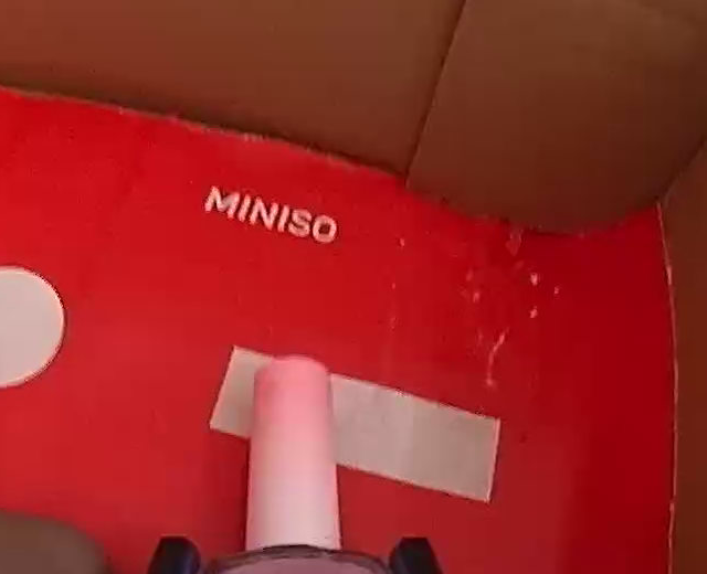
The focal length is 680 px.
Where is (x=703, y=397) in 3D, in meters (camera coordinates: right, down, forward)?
(0.072, 0.020, 0.125)

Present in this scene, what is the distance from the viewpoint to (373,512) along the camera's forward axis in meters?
0.14

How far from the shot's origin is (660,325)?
15.0cm

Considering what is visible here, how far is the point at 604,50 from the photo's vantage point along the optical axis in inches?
5.45

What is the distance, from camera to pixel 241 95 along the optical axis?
0.574ft

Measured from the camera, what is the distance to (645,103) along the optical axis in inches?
5.75

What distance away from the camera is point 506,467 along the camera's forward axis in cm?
14.8

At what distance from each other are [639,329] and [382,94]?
0.277 ft

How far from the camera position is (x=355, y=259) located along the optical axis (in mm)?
172

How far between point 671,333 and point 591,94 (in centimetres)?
5.8

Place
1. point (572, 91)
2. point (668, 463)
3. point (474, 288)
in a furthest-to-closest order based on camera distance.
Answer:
point (474, 288)
point (572, 91)
point (668, 463)

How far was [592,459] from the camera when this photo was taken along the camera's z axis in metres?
0.14

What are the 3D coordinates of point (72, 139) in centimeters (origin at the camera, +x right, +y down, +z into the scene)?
(-7.8, -4.4, 17.6)

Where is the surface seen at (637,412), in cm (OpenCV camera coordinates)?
(6.4, 2.6, 14.1)

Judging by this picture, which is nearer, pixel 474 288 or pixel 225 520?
pixel 225 520

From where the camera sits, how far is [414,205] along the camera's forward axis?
184 millimetres

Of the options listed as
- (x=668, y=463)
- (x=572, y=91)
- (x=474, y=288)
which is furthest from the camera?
(x=474, y=288)

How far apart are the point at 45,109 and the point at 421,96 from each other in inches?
4.24

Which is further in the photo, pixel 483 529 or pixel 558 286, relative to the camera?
pixel 558 286

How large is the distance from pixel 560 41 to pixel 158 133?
10.9 centimetres

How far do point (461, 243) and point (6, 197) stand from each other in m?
0.12

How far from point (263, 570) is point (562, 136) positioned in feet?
0.40

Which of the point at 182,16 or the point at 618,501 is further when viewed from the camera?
the point at 182,16
